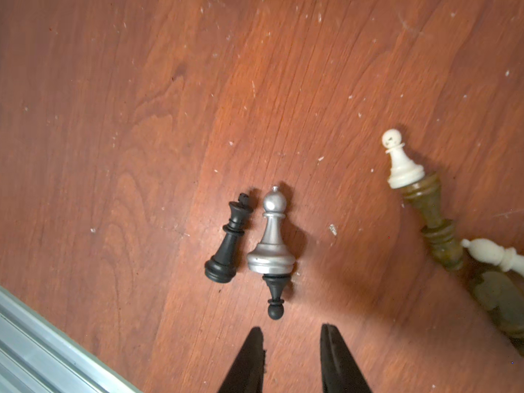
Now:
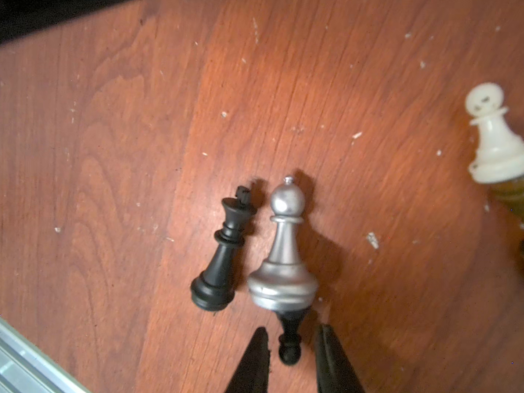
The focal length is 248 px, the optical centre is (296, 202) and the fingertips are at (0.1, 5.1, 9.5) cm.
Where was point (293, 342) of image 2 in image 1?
[278, 302]
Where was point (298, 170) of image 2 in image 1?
[282, 182]
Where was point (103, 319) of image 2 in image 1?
[126, 303]
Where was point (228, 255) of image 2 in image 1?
[233, 241]
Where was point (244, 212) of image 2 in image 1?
[245, 211]
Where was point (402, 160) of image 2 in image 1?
[350, 175]
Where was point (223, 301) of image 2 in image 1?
[229, 275]
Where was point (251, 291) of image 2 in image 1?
[249, 263]
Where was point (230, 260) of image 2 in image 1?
[233, 246]
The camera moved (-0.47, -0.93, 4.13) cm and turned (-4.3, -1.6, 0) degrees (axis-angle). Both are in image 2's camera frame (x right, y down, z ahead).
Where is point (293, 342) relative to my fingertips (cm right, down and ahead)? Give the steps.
Same point in image 1: (278, 302)
Lens distortion: small
Without the rotation = (278, 302) rotated by (4.3, 1.6, 0) degrees = (285, 281)
Parallax in y = 281 - 342 = -61 px
Pixels from centre = 281 - 202 = 79 px
Depth = (focal length * move down - pixels from centre * move ahead) / parallax = (248 * (-0.93) - 79 * 4.13) / (-61) = (-230.64 - 326.27) / (-61) = -556.91 / (-61) = 9.1 cm
Right of the camera: about -0.1 cm
Down from the camera: about 4.8 cm
Offset = (right, down, depth) - fingertips = (-0.1, 4.8, 9.1) - (0.1, 5.1, 9.5) = (-0.2, -0.3, -0.4) cm
Is that point where the fingertips would close? yes
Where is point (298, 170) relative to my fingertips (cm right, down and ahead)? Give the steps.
Same point in image 1: (282, 182)
Lens distortion: small
Without the rotation = (282, 182) rotated by (4.3, 1.6, 0) degrees = (289, 163)
Parallax in x = 289 - 298 = -9 px, too small to triangulate
Depth by eye: about 9.4 cm
Right of the camera = (x - centre x) * depth / focal length = (298 - 296) * 9.4 / 248 = 0.1 cm
Down from the camera = (y - centre y) * depth / focal length = (170 - 202) * 9.4 / 248 = -1.2 cm
Offset = (right, down, depth) - fingertips = (0.1, -1.2, 9.4) - (0.1, 5.1, 9.5) = (0.0, -6.3, -0.1) cm
Is that point where the fingertips would close? no
